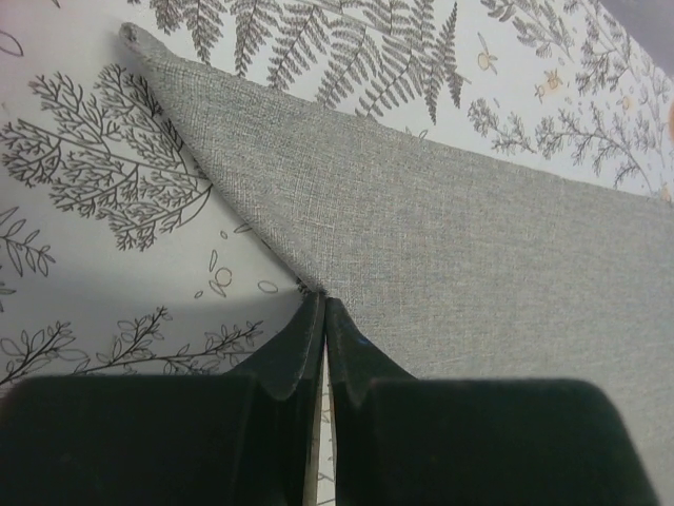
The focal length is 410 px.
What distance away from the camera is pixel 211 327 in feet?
0.44

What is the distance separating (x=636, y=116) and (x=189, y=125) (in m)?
0.33

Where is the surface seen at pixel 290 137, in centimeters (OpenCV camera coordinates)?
(-1.4, -4.2, 14.6)

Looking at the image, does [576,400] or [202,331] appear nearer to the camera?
[576,400]

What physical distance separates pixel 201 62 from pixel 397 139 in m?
0.08

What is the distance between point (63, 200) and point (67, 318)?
33 mm

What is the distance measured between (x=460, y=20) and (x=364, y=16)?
0.06 meters

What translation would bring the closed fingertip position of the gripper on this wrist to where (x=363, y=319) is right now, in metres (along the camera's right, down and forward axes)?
(0.015, 0.007, 0.017)

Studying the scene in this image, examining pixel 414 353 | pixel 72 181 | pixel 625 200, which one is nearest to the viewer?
pixel 72 181

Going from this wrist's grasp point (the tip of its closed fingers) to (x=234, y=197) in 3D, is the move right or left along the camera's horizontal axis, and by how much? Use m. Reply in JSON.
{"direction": "left", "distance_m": 0.029}

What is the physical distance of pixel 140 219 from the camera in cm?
12.3

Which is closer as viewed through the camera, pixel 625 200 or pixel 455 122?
pixel 455 122

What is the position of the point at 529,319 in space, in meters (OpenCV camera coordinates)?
(0.111, 0.035, 0.227)

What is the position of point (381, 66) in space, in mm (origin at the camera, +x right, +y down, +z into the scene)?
(22, -79, 171)

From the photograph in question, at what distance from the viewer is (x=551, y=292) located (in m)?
0.24

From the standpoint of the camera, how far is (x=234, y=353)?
140mm

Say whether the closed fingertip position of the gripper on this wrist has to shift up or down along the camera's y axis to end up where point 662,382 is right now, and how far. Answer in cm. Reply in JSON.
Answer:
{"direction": "down", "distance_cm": 8.3}

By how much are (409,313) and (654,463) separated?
300 mm

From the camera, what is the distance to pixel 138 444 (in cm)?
3.0

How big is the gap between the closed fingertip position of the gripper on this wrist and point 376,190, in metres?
0.05

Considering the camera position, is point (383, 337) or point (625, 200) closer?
point (383, 337)

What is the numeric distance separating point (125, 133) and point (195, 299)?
5.4 centimetres

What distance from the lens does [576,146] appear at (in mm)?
256

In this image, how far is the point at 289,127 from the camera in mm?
146

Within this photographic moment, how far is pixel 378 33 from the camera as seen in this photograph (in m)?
0.17

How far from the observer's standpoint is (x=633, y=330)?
0.985 feet

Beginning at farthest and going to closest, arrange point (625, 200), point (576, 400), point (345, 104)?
point (625, 200) > point (345, 104) > point (576, 400)
